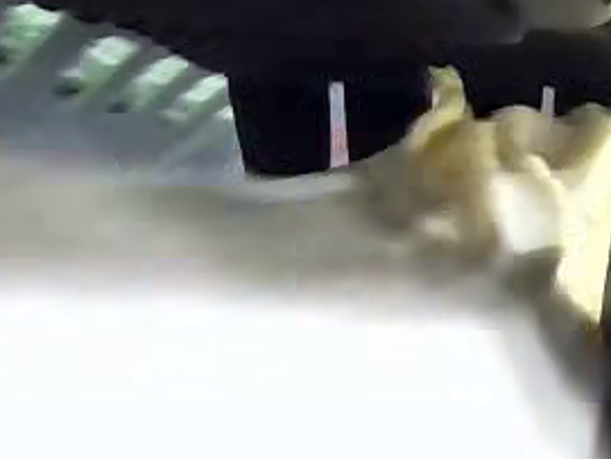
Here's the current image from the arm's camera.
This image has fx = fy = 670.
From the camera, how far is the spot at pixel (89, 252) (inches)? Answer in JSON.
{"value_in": 3.6}
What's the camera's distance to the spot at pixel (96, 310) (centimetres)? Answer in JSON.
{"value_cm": 8.5}
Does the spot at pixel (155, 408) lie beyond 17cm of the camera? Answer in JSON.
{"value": false}
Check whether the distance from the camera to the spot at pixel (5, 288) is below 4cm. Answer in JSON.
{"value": false}
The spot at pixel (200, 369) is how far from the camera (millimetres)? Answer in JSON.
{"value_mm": 79}
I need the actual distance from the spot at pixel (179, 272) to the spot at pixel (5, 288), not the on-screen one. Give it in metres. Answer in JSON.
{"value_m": 0.019}
